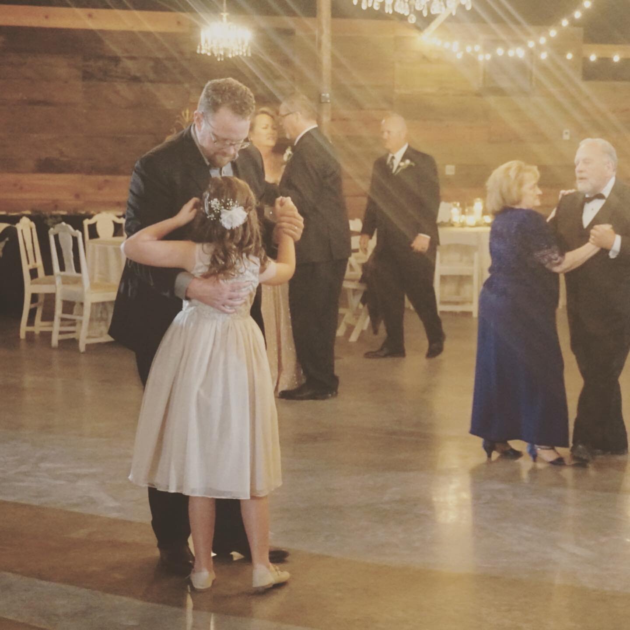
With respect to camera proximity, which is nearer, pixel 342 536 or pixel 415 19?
pixel 342 536

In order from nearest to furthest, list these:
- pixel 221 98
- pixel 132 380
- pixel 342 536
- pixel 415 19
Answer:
pixel 221 98
pixel 342 536
pixel 132 380
pixel 415 19

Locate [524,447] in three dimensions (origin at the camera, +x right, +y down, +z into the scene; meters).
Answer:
(1.00, 0.63, 4.83)

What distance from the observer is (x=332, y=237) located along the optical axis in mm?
5809

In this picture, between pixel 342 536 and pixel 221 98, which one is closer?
pixel 221 98

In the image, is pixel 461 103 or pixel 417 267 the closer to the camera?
pixel 417 267

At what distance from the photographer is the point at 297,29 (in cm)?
1143

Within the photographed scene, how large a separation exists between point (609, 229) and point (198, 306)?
2106mm

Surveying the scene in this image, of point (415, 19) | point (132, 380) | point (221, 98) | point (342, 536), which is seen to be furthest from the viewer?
point (415, 19)

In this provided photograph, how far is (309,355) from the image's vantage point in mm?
5891

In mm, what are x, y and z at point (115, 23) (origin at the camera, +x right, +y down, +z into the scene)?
(-2159, -3159, 10961)

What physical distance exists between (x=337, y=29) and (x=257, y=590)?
9.50m

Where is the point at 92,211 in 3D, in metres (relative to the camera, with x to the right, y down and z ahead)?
(-2.41, -1.12, 10.96)

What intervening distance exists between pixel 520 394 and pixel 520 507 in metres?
0.69

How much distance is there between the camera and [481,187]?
1201cm

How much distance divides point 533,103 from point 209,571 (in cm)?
997

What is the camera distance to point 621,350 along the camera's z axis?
4.51m

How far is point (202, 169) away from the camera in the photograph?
3002mm

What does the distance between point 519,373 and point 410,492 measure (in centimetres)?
77

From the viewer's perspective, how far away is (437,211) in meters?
7.34

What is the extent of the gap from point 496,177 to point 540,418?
3.45 ft

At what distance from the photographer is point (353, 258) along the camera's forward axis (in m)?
8.68

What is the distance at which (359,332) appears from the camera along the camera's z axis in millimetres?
8109
